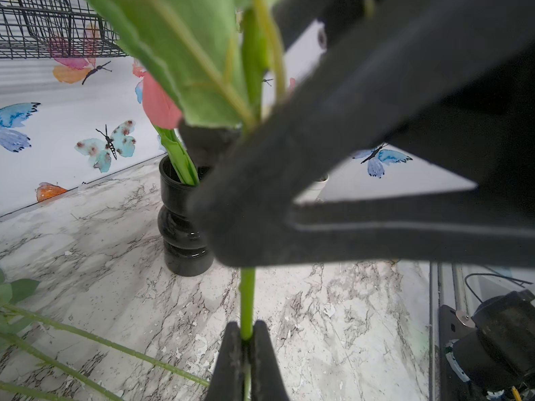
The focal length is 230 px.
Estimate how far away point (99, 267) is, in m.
0.376
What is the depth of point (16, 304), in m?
0.314
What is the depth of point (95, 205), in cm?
47.9
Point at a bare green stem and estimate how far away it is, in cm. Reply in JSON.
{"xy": [36, 317], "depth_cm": 29.7}
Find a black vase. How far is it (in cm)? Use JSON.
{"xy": [189, 258], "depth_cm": 36.8}
